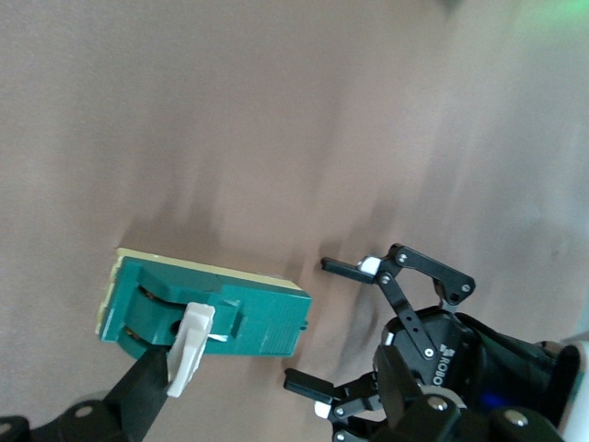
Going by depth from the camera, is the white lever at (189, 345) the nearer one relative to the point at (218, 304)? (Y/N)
Y
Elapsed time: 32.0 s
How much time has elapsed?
32.0 s
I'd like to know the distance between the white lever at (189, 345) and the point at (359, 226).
~0.173m
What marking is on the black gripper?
It has the word "ROBOTIS" printed on it in white letters.
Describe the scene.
A black robotic gripper with open fingers is at the lower right, over a plain greyish-brown surface. To its left is a teal object with a pale yellow edge, and a black arm-like part with a white tip reaches over it from the lower left.
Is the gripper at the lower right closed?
No, its fingers are spread open.
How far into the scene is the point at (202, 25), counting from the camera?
~0.191m
